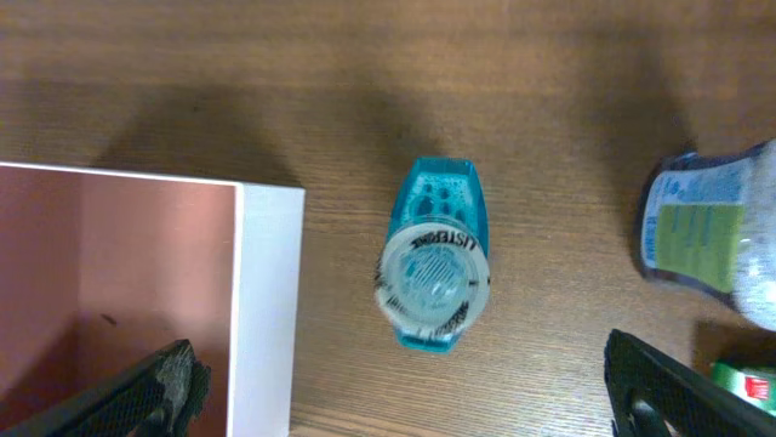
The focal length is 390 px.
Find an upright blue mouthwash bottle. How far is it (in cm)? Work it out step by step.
Pixel: (433, 267)
Edges: (382, 249), (487, 259)
Size in pixels = √((487 − 382)² + (259 − 249)²) = 105 px
Physical size ≈ 2.8 cm
Distance = focal length × physical size / size in pixels = 390 × 2.8 / 105 = 10.4 cm
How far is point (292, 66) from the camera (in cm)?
28.8
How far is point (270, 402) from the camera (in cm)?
25.8
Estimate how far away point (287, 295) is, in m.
0.274
